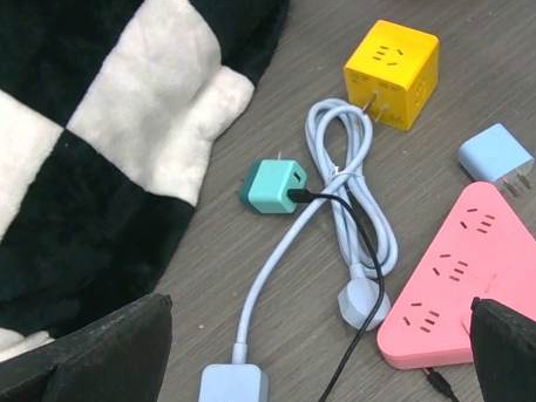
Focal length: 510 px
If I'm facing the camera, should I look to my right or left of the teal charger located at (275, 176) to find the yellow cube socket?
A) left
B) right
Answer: A)
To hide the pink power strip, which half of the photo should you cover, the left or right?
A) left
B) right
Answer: B)
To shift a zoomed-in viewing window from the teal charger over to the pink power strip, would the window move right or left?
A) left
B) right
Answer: B)
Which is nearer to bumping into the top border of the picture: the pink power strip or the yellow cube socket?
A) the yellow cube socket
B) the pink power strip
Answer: A)
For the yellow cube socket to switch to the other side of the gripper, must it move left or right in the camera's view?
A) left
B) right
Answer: A)
